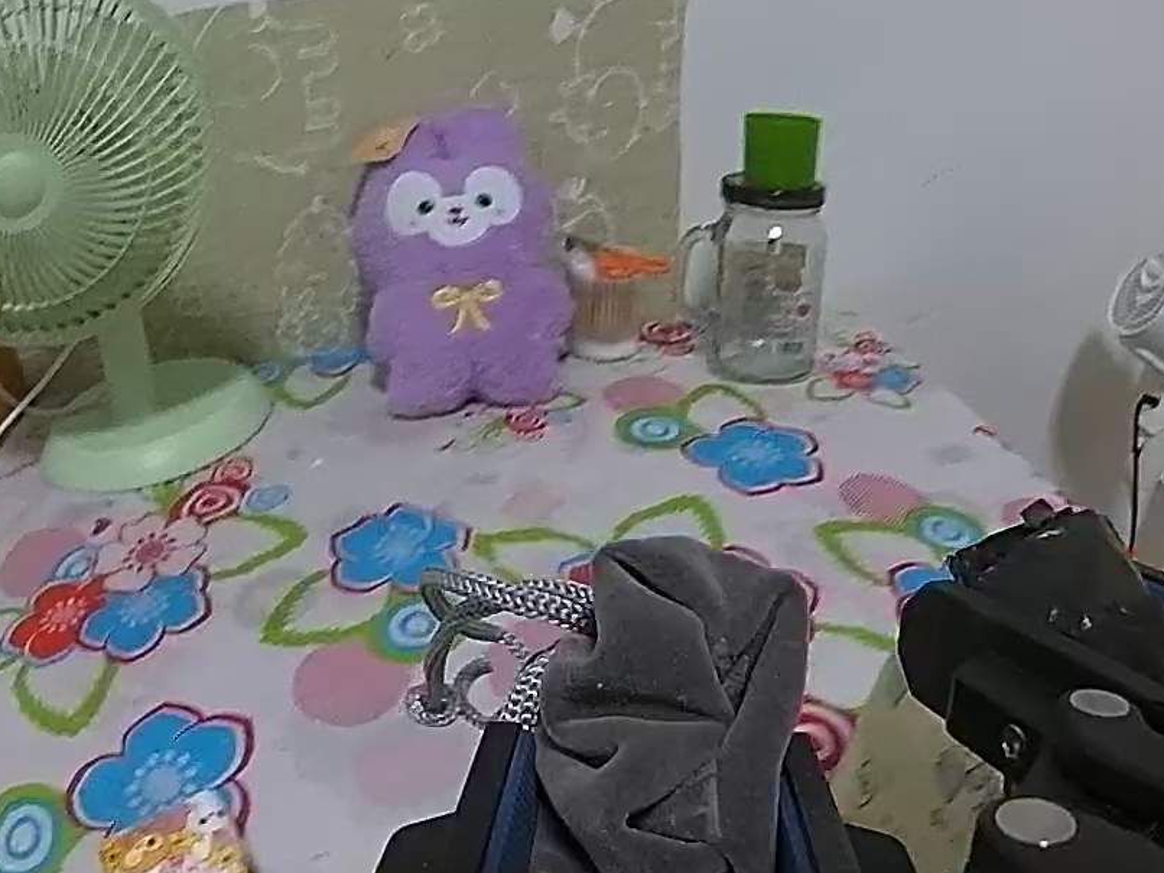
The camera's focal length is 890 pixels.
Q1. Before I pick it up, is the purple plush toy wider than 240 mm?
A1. no

